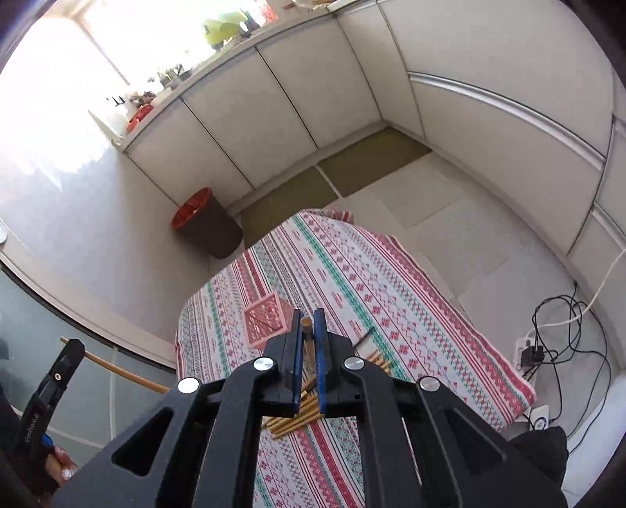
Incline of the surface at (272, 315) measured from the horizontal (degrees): 12 degrees
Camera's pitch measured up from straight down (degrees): 45 degrees
